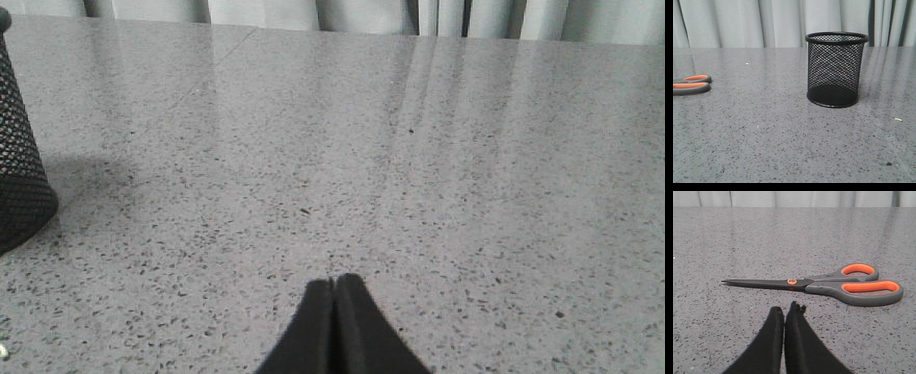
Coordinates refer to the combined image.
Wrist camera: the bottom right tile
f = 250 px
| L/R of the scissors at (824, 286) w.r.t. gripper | Right. |
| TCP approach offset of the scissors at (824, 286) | 146 mm. |
